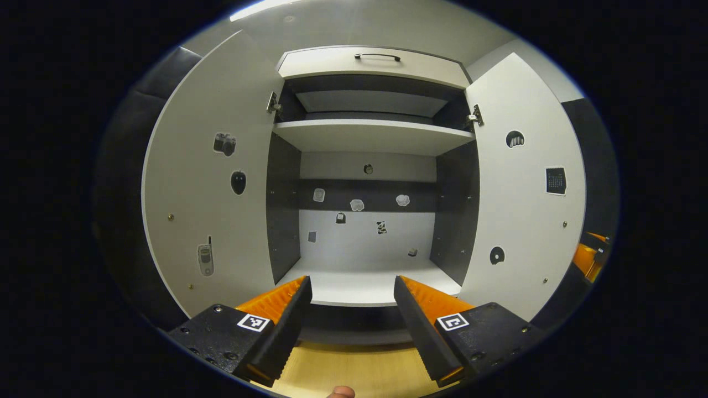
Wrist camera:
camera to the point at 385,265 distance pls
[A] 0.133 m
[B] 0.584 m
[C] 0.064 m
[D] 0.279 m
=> [B] 0.584 m
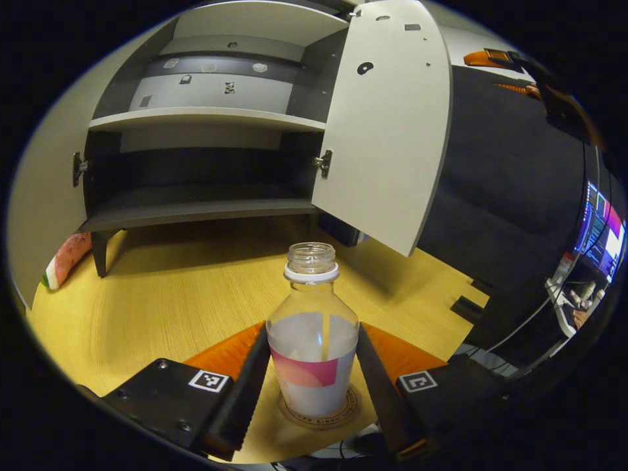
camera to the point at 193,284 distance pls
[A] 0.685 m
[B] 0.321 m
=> [B] 0.321 m
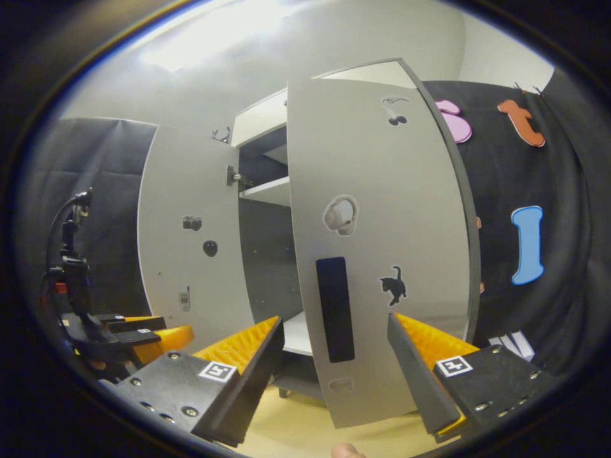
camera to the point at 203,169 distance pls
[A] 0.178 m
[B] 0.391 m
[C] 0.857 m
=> [B] 0.391 m
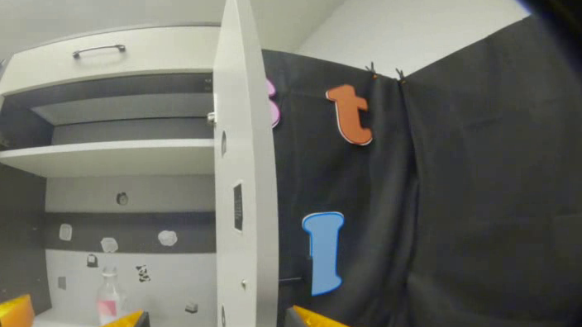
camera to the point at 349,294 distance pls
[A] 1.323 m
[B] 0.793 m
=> [B] 0.793 m
